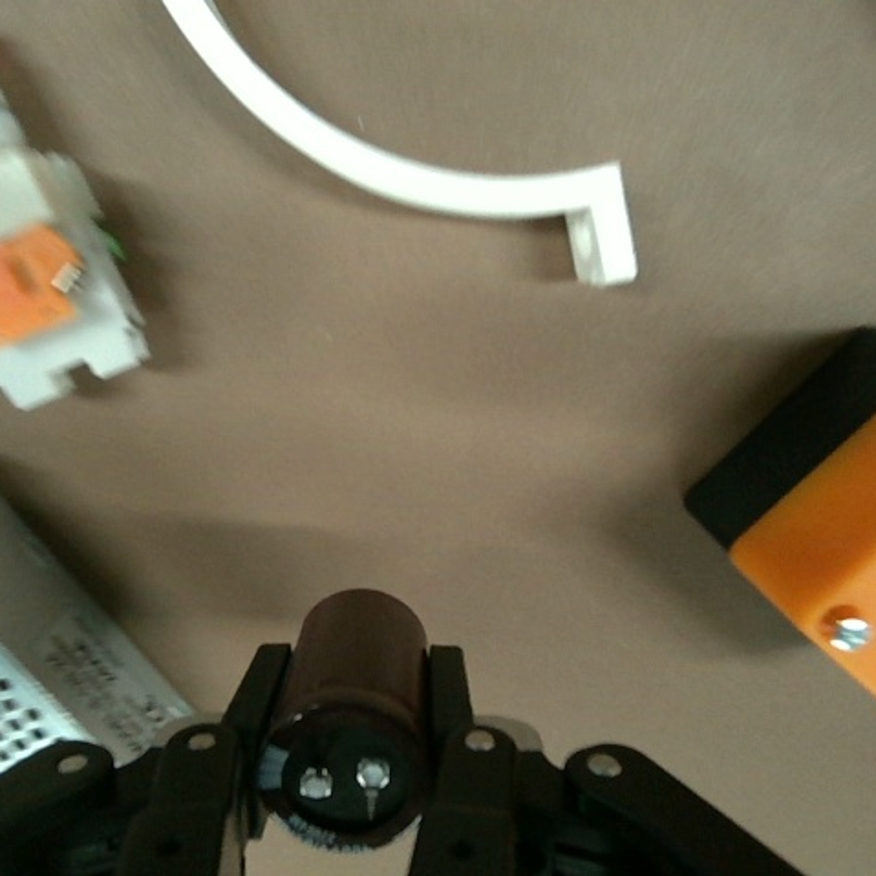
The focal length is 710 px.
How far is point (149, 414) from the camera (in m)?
0.19
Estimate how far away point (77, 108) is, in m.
0.16
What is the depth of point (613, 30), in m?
0.16
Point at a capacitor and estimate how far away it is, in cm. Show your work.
Position in the image: (346, 756)
Endpoints: (280, 699), (427, 742)
Apparent size = √((427 - 280)² + (742 - 699)²) = 153 px
Actual size ≈ 2.6 cm
Distance = focal length · actual size / apparent size = 710 · 2.6 / 153 = 12.1 cm
